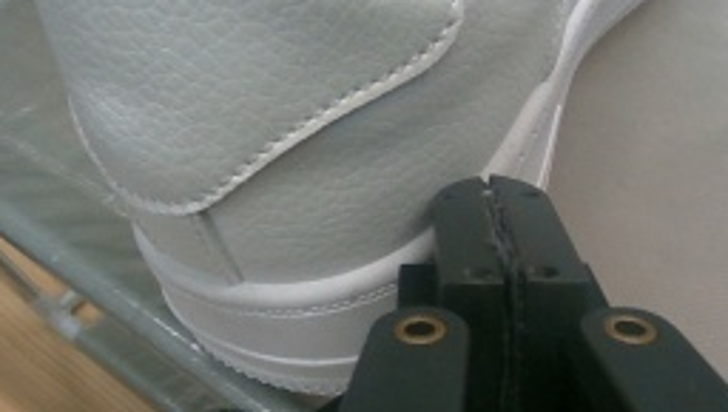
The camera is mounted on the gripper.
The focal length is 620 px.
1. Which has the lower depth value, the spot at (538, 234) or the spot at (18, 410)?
the spot at (538, 234)
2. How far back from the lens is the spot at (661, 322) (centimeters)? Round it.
7 centimeters
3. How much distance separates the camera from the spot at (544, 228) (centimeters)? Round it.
9 centimeters
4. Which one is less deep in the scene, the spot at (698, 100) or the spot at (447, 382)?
the spot at (447, 382)
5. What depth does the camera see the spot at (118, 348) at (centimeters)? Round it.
36 centimeters
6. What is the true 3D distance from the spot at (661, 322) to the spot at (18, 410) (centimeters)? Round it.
38 centimeters
